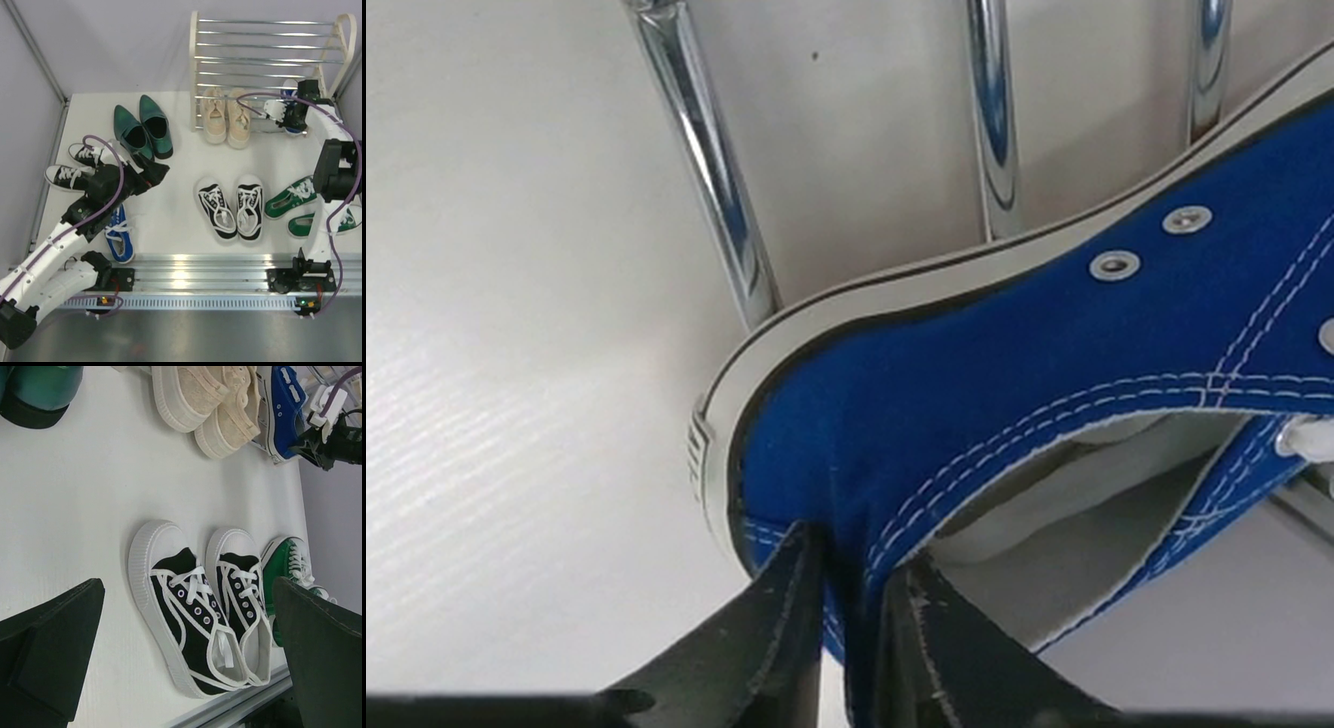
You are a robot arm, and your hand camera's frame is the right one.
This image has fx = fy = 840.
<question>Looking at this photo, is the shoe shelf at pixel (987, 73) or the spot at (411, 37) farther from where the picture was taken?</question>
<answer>The shoe shelf at pixel (987, 73).</answer>
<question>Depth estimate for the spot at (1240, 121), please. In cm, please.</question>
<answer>About 17.6 cm.</answer>
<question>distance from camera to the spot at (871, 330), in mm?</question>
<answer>About 149 mm.</answer>
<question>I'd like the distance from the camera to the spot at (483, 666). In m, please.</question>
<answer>About 0.211 m.</answer>
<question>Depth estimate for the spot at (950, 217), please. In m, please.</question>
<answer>About 0.209 m.</answer>
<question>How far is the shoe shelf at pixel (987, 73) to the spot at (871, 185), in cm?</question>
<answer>About 3.6 cm.</answer>
